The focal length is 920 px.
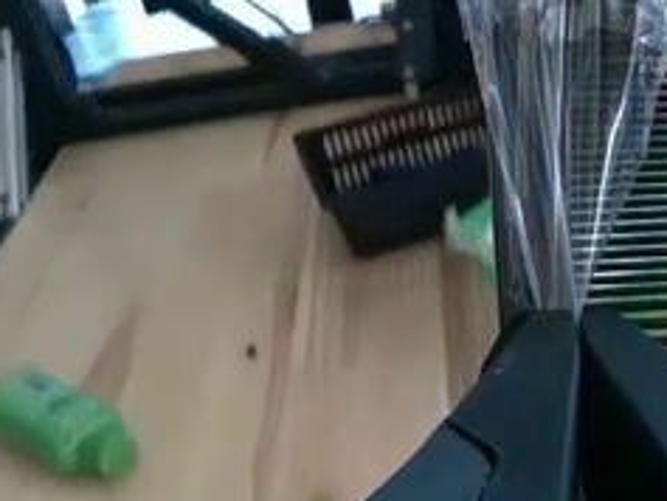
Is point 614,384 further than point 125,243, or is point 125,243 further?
point 125,243

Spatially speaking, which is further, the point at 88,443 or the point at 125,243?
the point at 125,243

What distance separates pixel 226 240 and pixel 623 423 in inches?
23.69

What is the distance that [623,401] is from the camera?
7.8cm

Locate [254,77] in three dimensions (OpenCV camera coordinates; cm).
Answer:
(-6.9, -16.1, 86.4)

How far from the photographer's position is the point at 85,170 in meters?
0.819

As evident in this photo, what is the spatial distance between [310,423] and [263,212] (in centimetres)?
23.3

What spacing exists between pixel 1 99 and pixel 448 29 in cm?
37.1

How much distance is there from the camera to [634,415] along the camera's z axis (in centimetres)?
7.5

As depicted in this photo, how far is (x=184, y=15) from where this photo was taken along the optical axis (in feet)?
2.598

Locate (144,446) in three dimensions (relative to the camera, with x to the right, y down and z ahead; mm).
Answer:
(-95, 101, 512)

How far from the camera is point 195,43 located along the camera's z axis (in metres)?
0.960

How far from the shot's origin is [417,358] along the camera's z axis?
51.8 centimetres

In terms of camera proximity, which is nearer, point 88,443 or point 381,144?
point 88,443

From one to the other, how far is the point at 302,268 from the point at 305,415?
0.454 ft

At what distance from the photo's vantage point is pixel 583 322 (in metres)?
0.097

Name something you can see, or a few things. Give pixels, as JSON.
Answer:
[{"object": "clear-wrapped dark comb", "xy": [609, 71]}]

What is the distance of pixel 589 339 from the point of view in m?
0.092
